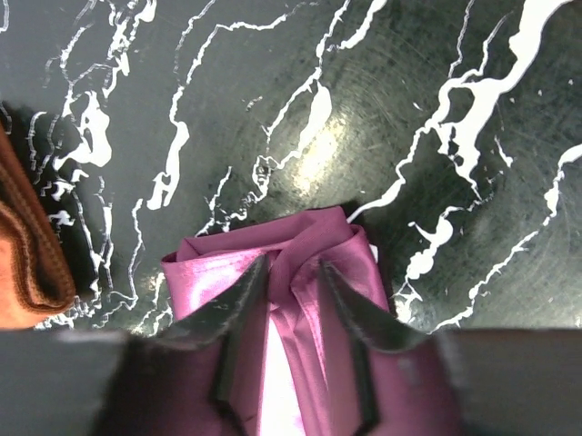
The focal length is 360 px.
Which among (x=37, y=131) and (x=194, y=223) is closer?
(x=194, y=223)

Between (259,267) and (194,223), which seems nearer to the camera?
(259,267)

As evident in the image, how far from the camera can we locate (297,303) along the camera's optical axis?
0.525 ft

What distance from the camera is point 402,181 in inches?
5.59

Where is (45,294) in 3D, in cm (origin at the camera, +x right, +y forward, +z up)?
(-14.9, 21.0, -4.4)

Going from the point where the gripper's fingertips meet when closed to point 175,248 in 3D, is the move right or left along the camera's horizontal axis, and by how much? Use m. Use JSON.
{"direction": "left", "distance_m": 0.064}

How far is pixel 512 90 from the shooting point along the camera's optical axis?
12.1 centimetres

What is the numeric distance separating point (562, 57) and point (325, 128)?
8.3cm

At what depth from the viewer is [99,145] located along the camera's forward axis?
197 mm

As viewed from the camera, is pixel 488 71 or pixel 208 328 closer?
pixel 208 328

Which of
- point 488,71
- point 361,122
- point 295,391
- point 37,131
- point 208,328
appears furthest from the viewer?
point 37,131

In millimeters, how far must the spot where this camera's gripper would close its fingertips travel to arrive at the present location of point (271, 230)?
23

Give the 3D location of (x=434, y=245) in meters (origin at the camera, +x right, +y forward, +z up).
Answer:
(0.056, 0.143, -0.010)

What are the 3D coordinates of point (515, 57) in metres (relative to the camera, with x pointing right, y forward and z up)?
(0.074, 0.119, 0.055)

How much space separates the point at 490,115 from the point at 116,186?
18.6 centimetres

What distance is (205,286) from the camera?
16.8 centimetres

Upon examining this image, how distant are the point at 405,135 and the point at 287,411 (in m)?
0.15

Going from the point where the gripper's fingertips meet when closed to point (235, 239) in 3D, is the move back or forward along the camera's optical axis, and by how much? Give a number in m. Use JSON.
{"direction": "forward", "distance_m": 0.020}

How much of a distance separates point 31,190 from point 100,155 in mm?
64

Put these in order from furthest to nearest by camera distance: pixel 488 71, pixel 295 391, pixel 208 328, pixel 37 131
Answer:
pixel 37 131, pixel 295 391, pixel 488 71, pixel 208 328

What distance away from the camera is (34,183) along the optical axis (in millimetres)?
226

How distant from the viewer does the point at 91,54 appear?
0.605ft

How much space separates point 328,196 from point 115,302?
15.8 cm

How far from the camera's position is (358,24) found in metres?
0.13

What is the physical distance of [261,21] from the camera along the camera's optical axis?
147 millimetres

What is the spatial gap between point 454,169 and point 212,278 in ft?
0.37

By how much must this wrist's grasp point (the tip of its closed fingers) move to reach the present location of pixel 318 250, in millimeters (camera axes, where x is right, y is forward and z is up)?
(12, 1, 7)
